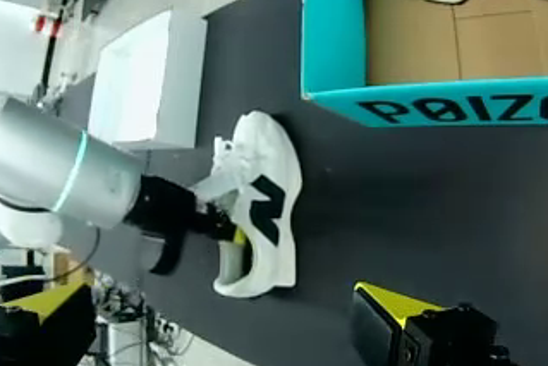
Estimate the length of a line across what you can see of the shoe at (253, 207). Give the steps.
Real size ≈ 25.7 cm
Opposite edges: (235, 128), (271, 287)
Size in pixels = sqrt((271 - 235)^2 + (287 - 128)^2) = 163 px
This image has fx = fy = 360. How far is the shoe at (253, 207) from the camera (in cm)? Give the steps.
Distance from the camera = focal length * real size / size in pixels = 360 * 25.7 / 163 = 56.8 cm
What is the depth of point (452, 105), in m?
0.30
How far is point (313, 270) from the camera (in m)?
0.52
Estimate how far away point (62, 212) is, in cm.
37.3
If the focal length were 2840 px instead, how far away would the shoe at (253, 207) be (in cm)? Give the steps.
Distance from the camera = focal length * real size / size in pixels = 2840 * 25.7 / 163 = 447.8 cm
